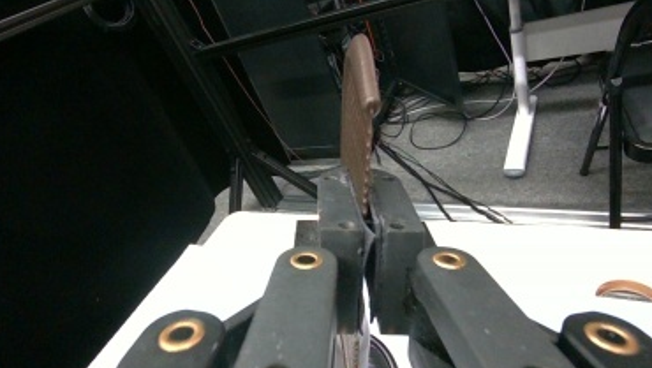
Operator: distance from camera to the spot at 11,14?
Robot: 0.958 m
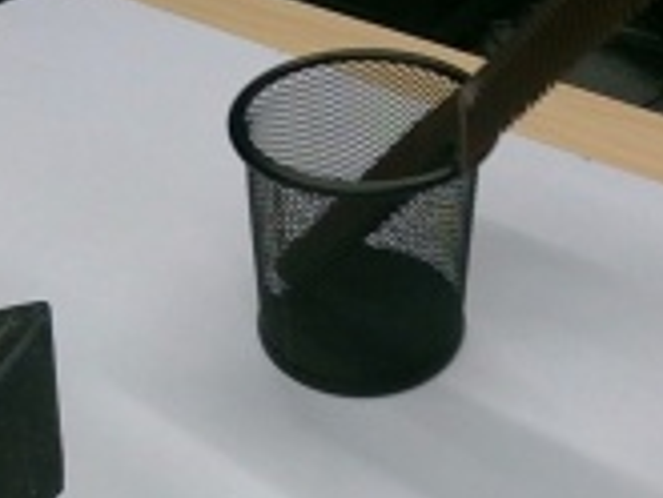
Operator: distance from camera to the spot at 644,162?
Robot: 0.478 m
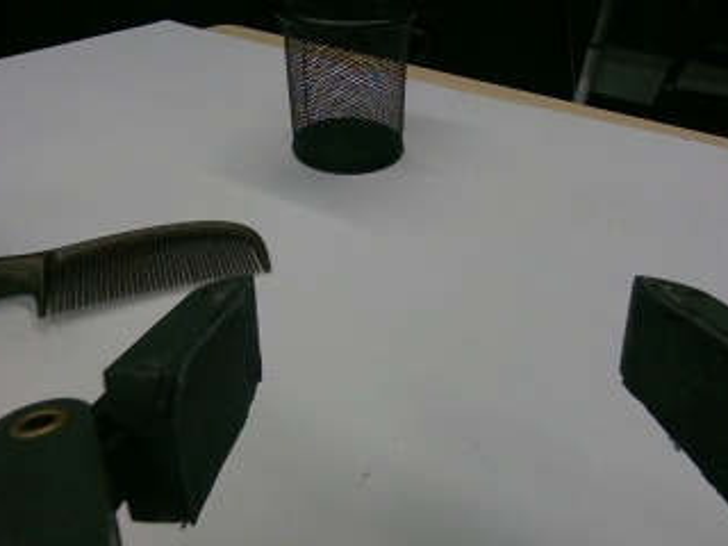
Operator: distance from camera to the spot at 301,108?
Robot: 0.330 m
